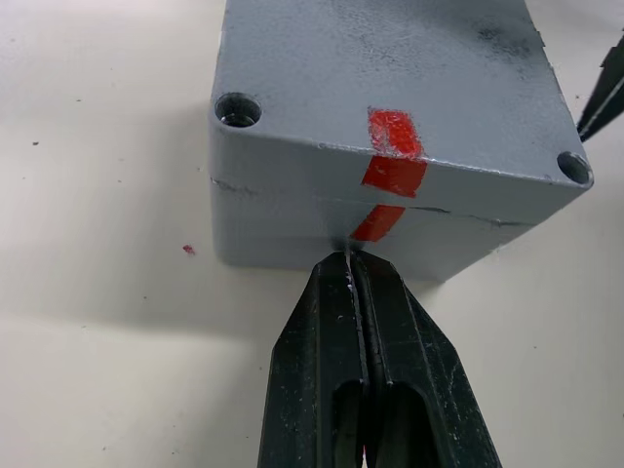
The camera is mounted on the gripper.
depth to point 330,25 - 8cm
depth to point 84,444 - 9cm
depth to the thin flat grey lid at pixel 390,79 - 8cm
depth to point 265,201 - 8cm
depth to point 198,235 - 12cm
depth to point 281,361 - 6cm
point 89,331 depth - 10cm
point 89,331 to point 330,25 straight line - 10cm
